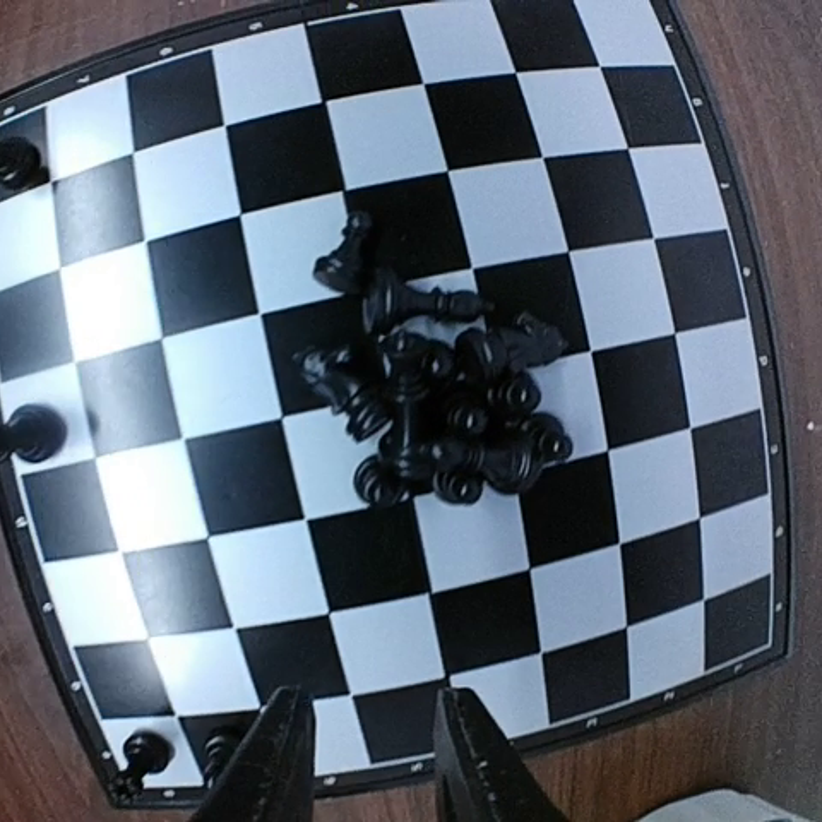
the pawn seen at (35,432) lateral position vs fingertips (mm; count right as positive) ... -105
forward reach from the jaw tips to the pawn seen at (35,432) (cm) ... 8.2
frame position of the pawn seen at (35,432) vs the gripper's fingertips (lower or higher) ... higher
